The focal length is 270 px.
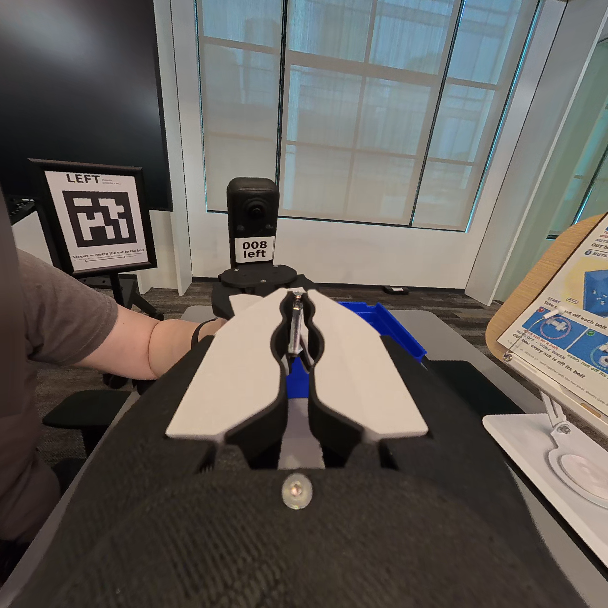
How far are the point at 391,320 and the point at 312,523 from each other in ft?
1.825

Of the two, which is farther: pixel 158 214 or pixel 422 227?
pixel 422 227

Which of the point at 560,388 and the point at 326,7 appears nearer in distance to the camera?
the point at 560,388

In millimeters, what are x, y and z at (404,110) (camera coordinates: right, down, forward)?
(981, -1907, 2649)

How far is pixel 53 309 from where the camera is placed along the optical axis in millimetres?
324

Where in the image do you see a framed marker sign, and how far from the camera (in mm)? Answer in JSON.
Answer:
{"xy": [97, 218], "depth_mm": 760}

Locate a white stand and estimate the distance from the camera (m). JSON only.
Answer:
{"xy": [526, 442], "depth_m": 0.420}

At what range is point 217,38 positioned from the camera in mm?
2251

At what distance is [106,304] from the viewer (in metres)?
0.378

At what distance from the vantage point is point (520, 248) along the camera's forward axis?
3.030m

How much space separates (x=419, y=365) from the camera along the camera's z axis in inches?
3.31

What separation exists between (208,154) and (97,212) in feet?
7.189

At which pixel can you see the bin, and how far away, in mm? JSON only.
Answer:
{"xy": [396, 328], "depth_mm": 551}

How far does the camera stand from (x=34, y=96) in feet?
3.496

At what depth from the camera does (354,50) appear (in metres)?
2.409

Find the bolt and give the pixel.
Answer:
[294,326]

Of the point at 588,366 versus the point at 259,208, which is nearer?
the point at 259,208

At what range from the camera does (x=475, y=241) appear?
10.514 ft

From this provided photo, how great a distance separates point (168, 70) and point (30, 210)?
1649 millimetres

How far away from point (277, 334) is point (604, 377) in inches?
16.05

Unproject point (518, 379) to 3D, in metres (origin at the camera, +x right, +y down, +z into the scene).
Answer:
(1.454, 0.511, 1.823)
